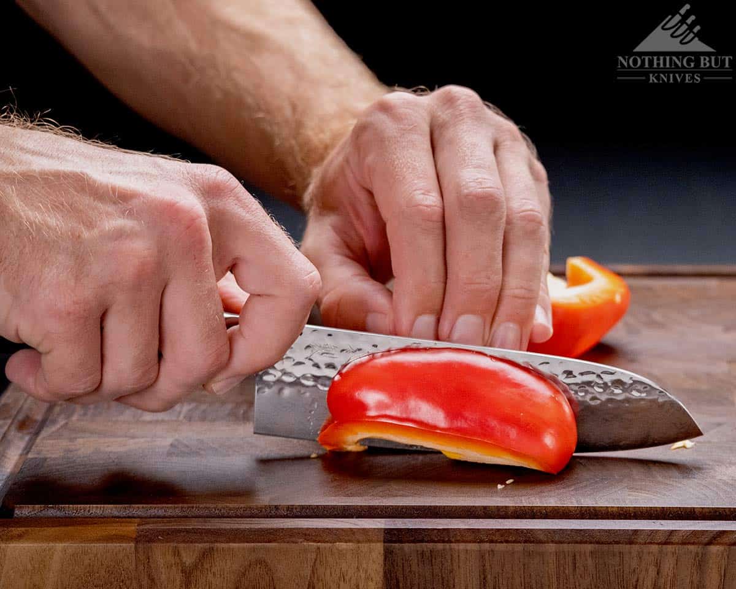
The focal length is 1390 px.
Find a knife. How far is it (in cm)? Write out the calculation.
Pixel: (588, 383)
Endpoints: (257, 376), (691, 416)
Size in pixels = sqrt((691 - 257)**2 + (416 - 376)**2) = 436 px
Real size ~ 16.9 cm
Depth = focal length * real size / size in pixels = 1390 * 16.9 / 436 = 53.9 cm
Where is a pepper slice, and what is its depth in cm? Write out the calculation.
Pixel: (452, 407)
Endpoints: (328, 391), (575, 424)
Size in pixels = sqrt((575 - 328)**2 + (424 - 391)**2) = 249 px
Real size ~ 9.4 cm
Depth = focal length * real size / size in pixels = 1390 * 9.4 / 249 = 52.5 cm
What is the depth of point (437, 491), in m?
0.500
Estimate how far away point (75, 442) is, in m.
0.549
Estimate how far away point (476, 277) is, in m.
0.554
